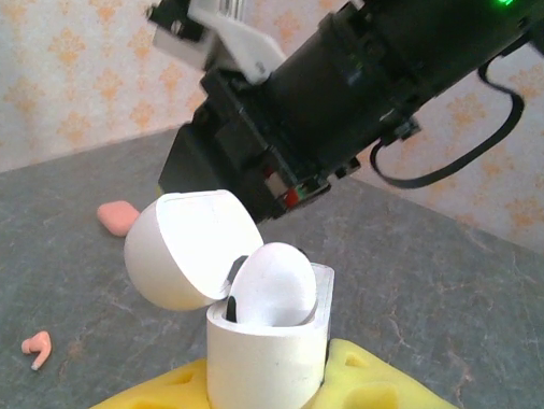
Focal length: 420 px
Q1. Estimate the camera's range to the point at column 372, row 171.
A1. 31.6 inches

Q2. What distance is the point at column 190, row 211 from the camera at?
A2. 3.0 inches

Q3. At what distance from the camera does the point at column 451, row 155 appear?
A3. 28.3 inches

Q4. Need the farther of the point at column 41, row 265 and the point at column 468, row 282 from the camera.
A4. the point at column 468, row 282

